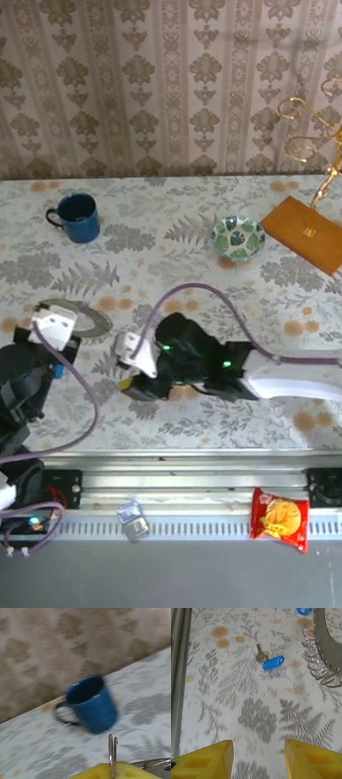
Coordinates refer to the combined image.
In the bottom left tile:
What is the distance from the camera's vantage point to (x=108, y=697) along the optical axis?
44.4 cm

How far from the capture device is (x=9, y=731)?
637 millimetres

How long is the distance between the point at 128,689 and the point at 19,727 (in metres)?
0.298

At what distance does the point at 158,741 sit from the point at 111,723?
0.105 meters

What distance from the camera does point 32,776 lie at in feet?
1.518

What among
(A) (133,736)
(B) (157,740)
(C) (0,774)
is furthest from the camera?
(C) (0,774)

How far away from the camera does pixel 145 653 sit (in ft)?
2.102

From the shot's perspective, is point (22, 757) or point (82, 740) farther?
point (22, 757)

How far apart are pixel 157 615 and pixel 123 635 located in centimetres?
10.1

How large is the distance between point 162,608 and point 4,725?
20.63 inches

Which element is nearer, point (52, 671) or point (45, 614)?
point (45, 614)

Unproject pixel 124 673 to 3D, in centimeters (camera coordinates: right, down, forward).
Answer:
(10.2, -5.1, 60.9)

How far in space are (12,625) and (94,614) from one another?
197 millimetres

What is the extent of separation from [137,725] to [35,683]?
1.078 ft

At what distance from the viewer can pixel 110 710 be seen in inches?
17.77

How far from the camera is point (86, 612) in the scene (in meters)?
0.574

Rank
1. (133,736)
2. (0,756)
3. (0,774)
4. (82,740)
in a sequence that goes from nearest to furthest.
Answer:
1. (133,736)
2. (82,740)
3. (0,774)
4. (0,756)

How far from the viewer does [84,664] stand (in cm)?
64.2

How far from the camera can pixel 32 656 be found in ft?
2.028

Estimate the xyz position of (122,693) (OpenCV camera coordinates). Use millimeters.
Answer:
(86, 0, 547)

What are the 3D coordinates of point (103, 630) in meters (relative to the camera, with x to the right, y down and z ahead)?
(0.046, -0.160, 0.600)

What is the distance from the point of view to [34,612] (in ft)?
1.853
